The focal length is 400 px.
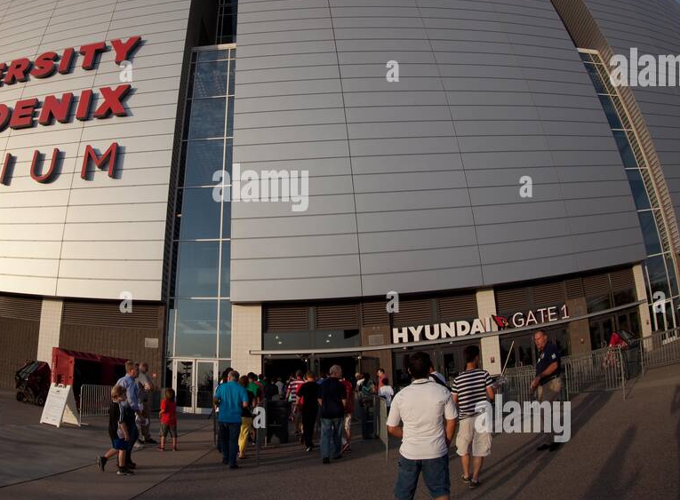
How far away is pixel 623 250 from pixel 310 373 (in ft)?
47.3

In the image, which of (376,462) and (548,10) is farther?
(548,10)

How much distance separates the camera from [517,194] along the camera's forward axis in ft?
58.3

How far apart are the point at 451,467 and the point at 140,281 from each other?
1226 centimetres

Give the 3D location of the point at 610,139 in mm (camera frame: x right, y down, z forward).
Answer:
(11804, -5152, 20887)

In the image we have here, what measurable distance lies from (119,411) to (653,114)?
86.4ft

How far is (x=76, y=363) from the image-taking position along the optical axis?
12.1 meters

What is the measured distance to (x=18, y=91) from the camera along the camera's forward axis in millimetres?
15667

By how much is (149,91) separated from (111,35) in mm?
4184

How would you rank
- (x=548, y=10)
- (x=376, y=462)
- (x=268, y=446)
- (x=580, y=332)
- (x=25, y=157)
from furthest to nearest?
1. (x=548, y=10)
2. (x=580, y=332)
3. (x=25, y=157)
4. (x=268, y=446)
5. (x=376, y=462)

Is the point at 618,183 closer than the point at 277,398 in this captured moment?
No

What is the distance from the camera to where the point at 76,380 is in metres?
12.0

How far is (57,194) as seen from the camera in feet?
46.9

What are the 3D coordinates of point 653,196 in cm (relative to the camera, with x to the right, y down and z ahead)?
(1410, -263, 2202)

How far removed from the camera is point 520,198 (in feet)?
58.3

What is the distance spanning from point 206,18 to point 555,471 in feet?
80.5

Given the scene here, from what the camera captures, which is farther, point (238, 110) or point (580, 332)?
point (580, 332)

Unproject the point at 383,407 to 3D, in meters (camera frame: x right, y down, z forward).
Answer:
(0.75, 3.36, 9.09)

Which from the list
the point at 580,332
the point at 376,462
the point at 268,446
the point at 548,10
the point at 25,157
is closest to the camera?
the point at 376,462

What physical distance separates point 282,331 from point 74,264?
28.9 ft

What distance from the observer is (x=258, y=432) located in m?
8.29

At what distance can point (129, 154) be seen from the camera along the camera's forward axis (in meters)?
15.0

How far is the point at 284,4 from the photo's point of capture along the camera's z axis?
1782cm
